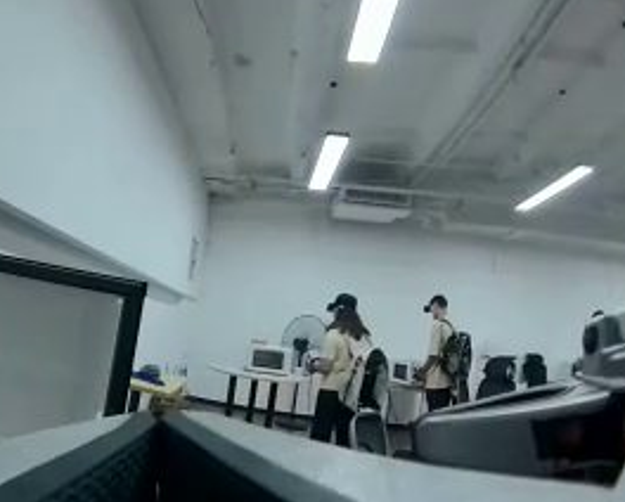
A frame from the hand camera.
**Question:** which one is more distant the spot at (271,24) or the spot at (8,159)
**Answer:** spot at (271,24)

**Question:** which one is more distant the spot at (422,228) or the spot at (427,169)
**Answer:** spot at (422,228)

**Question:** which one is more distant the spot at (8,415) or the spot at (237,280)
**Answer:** spot at (237,280)

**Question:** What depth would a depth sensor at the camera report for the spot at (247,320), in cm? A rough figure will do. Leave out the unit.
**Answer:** 469

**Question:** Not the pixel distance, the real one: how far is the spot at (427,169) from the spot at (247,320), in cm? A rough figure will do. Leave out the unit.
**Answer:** 299

